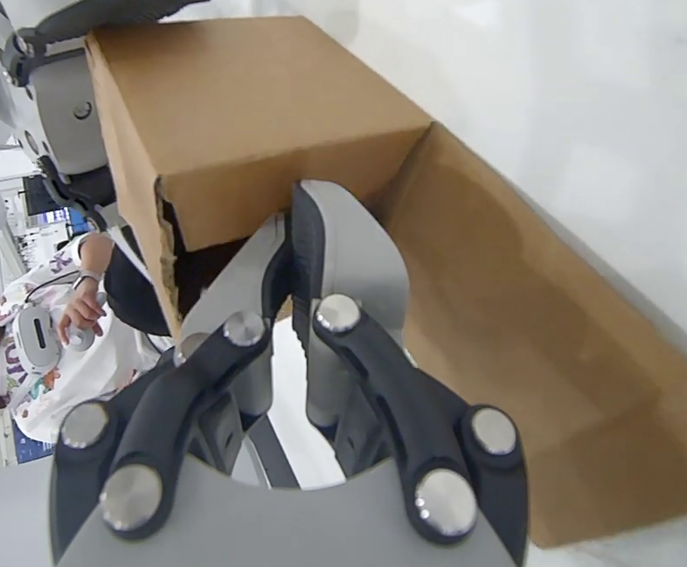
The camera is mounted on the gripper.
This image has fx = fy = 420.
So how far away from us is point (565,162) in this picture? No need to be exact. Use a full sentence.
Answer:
Point (565,162) has a depth from the camera of 9 centimetres.
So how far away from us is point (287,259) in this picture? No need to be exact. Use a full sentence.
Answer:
Point (287,259) has a depth from the camera of 11 centimetres.
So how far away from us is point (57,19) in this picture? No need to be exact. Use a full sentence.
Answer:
Point (57,19) has a depth from the camera of 10 centimetres.
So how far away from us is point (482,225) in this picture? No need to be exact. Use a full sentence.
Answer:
Point (482,225) has a depth from the camera of 12 centimetres.
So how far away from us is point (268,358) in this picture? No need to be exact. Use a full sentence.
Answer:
Point (268,358) has a depth from the camera of 9 centimetres.
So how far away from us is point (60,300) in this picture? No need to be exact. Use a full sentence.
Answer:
Point (60,300) has a depth from the camera of 95 centimetres.
